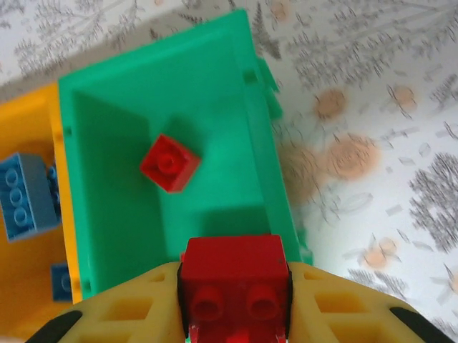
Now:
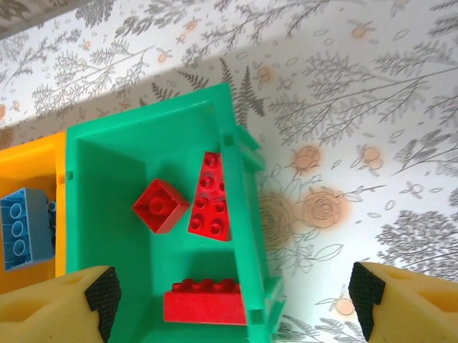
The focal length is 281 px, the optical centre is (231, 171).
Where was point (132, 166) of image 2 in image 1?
[136, 122]
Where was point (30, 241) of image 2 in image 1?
[31, 208]
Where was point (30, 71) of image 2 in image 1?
[8, 25]
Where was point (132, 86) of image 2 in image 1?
[126, 34]
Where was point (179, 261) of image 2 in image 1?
[193, 221]
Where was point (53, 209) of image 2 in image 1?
[52, 175]
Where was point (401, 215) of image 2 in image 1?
[436, 158]
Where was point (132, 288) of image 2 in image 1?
[147, 251]
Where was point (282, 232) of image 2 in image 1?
[304, 185]
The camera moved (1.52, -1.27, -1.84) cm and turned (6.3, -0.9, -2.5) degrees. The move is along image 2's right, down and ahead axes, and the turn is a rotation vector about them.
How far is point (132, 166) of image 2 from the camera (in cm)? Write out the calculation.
Match in image 1: (136, 122)
Lens distortion: small
Without the rotation = (136, 122) rotated by (-6.3, 0.9, 2.5) degrees = (144, 150)
Parallax in y = 150 - 166 = -16 px
Pixels from centre = 150 - 171 = -21 px
Depth = (focal length * move down - pixels from centre * move ahead) / parallax = (281 * (-1.27) - (-21) * (-1.84)) / (-16) = (-356.87 - 38.64) / (-16) = -395.51 / (-16) = 24.7 cm
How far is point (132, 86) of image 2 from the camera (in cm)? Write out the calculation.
Match in image 1: (126, 34)
Lens distortion: small
Without the rotation = (126, 34) rotated by (-6.3, 0.9, 2.5) degrees = (141, 67)
Parallax in y = 67 - 86 = -19 px
Pixels from centre = 67 - 171 = -104 px
Depth = (focal length * move down - pixels from centre * move ahead) / parallax = (281 * (-1.27) - (-104) * (-1.84)) / (-19) = (-356.87 - 191.36) / (-19) = -548.23 / (-19) = 28.9 cm
